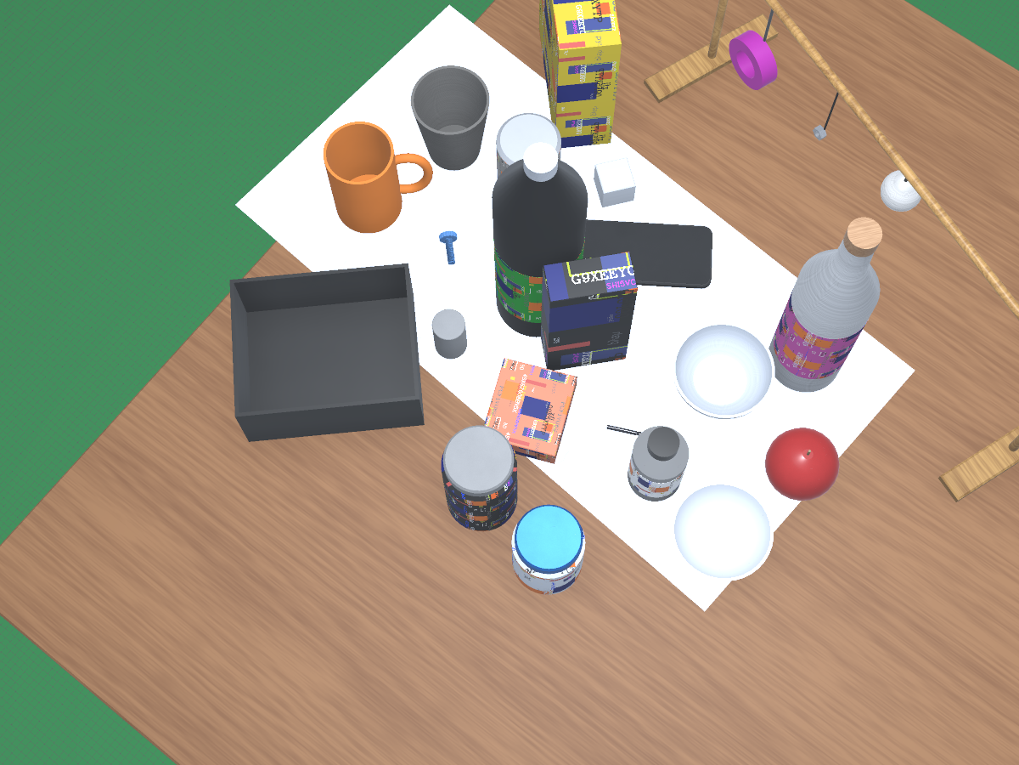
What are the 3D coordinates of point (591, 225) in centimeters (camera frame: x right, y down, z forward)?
(8.8, -16.8, 163.8)

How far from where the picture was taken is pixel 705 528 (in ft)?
5.015

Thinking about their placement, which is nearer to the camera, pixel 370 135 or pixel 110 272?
pixel 370 135

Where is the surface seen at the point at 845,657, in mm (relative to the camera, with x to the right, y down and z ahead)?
(326, 267, 1488)

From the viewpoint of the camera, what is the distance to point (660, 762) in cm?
145.6

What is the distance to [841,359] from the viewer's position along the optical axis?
1507 mm

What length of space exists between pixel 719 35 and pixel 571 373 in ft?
1.337

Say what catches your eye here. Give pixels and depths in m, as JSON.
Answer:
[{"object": "bottle", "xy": [657, 463], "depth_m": 1.458}, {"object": "box", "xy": [587, 310], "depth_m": 1.451}]

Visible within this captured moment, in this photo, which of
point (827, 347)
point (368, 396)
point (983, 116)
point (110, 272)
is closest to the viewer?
point (827, 347)

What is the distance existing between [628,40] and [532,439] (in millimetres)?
494

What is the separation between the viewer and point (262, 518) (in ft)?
5.054

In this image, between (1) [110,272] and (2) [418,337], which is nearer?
(2) [418,337]

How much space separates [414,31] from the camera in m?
2.634

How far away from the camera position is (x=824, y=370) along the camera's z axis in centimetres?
152.0

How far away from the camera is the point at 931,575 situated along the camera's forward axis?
4.970 feet

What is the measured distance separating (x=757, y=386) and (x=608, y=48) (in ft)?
1.223

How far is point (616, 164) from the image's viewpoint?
5.355ft

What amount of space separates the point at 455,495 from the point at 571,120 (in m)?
0.444
